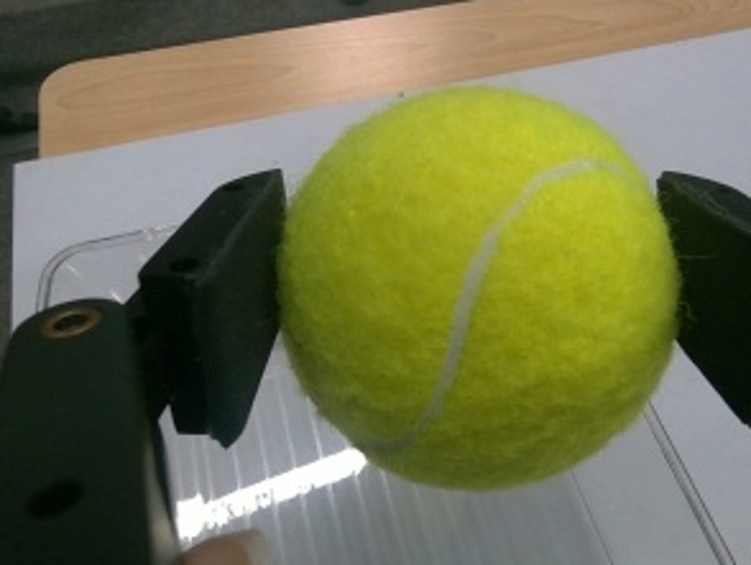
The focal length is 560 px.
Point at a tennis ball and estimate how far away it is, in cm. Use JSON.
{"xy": [481, 277], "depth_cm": 7.7}
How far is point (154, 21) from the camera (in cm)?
135.0
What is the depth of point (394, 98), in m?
0.324
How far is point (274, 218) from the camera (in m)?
0.100
